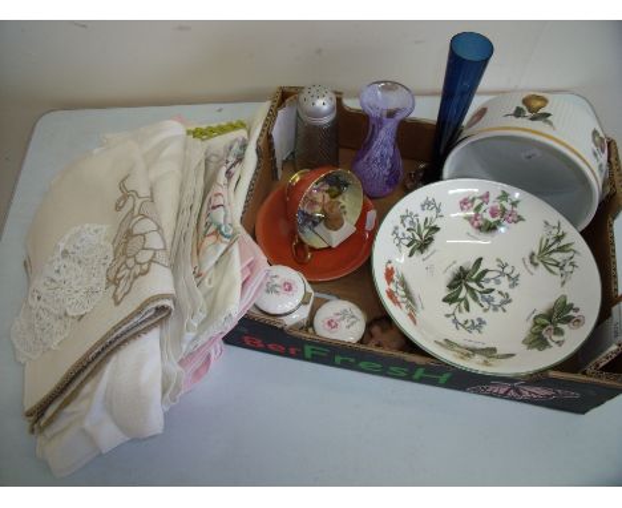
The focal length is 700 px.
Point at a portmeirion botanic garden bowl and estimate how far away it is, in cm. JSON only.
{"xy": [487, 275], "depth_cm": 80.5}
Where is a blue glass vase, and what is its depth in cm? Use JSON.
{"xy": [457, 93], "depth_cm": 76.4}
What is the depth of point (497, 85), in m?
0.974
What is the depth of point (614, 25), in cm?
86.9
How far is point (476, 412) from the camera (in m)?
0.738
